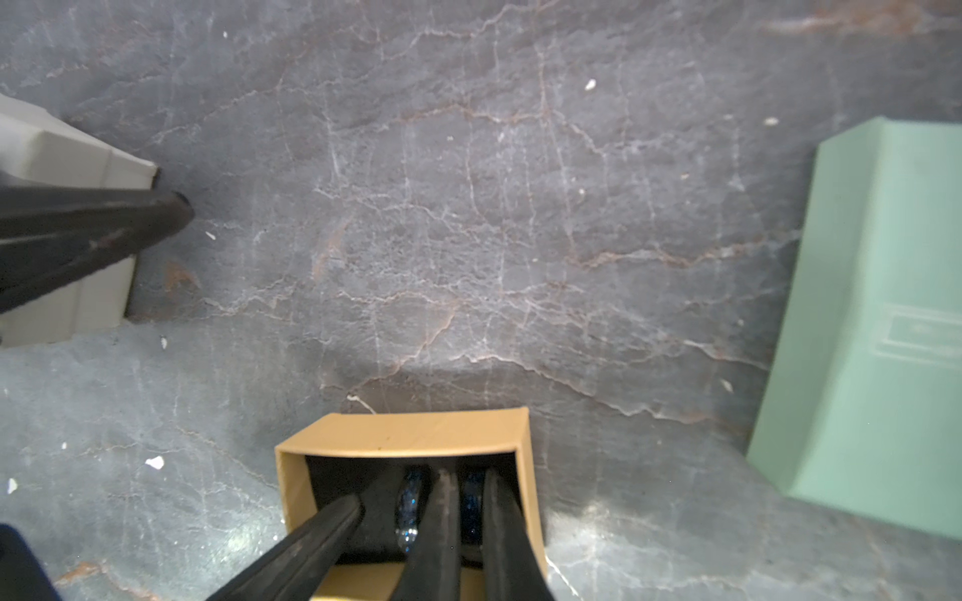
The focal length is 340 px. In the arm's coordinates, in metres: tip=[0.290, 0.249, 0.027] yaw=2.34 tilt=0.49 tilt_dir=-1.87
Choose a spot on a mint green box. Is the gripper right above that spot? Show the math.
Mint green box: pixel (857, 441)
Where the gripper would land: (474, 489)
Gap right in the picture ≈ 0.087 m
Gap up in the picture ≈ 0.023 m
Picture right, in the arm's axes = (cos(yaw), sin(yaw)) = (cos(2.34), sin(2.34)) = (-0.696, 0.718)
Picture up, in the arm's axes = (-sin(yaw), cos(yaw)) = (-0.718, -0.696)
Move = gap right * picture right + gap up * picture up = 0.087 * (-0.696, 0.718) + 0.023 * (-0.718, -0.696) = (-0.077, 0.046) m
Target = tip + move = (0.290, 0.249) + (-0.077, 0.046) = (0.213, 0.295) m
Length of the move = sqrt((-0.077)^2 + 0.046^2) = 0.090 m
Lined up (within 0.02 m)? 0.090 >= 0.02, so no
